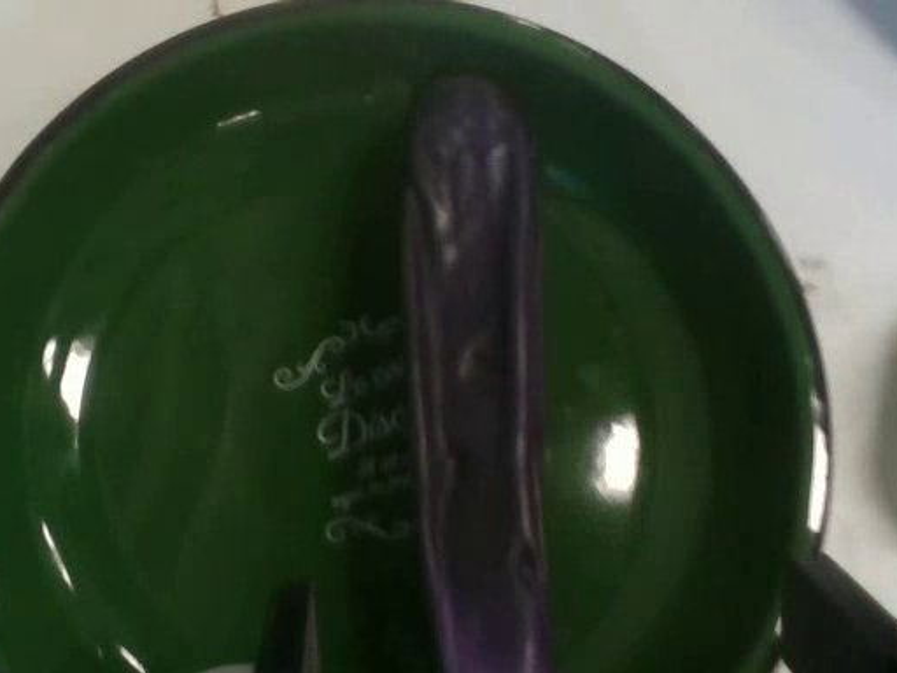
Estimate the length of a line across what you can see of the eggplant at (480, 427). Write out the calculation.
Physical size ≈ 2.9 cm
Edges: (416, 432), (541, 424)
Apparent size = √((541 - 416)² + (432 - 424)²) = 125 px
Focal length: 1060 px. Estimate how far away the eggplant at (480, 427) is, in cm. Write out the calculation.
Depth = focal length × physical size / apparent size = 1060 × 2.9 / 125 = 24.6 cm
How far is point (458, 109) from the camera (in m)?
0.26
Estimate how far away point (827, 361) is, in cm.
29.5
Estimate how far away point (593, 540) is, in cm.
27.9
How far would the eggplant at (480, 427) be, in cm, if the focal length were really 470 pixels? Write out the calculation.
Depth = focal length × physical size / apparent size = 470 × 2.9 / 125 = 10.9 cm
